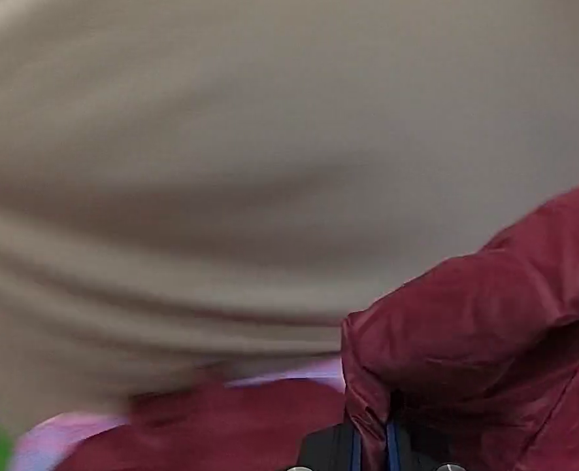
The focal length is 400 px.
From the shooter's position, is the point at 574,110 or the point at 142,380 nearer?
the point at 574,110

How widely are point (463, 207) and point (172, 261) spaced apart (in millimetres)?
243

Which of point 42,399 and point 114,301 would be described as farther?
point 42,399

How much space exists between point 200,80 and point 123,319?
8.94 inches

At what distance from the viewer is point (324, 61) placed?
0.969ft

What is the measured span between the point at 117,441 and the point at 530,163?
21.02 inches

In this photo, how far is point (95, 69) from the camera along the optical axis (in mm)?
301

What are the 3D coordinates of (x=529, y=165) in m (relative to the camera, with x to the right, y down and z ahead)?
(0.195, -0.066, 0.291)

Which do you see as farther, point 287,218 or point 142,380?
point 142,380

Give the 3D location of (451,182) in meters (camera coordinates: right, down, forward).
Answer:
(0.126, -0.045, 0.300)

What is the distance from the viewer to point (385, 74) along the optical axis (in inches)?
11.26

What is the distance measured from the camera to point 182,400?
401mm

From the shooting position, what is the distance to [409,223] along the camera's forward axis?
317mm

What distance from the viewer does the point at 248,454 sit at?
294mm

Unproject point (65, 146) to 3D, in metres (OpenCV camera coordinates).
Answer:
(-0.204, -0.085, 0.320)

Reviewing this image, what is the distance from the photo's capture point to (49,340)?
0.41 metres

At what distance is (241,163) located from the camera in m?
0.30

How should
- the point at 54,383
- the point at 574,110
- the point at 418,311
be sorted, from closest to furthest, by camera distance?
the point at 418,311, the point at 574,110, the point at 54,383

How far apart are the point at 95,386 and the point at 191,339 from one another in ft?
0.69

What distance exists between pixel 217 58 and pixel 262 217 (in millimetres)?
136

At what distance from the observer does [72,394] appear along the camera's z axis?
0.49m

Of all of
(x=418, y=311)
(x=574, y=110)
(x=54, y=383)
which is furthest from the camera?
(x=54, y=383)

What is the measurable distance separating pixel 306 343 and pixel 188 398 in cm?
14.4
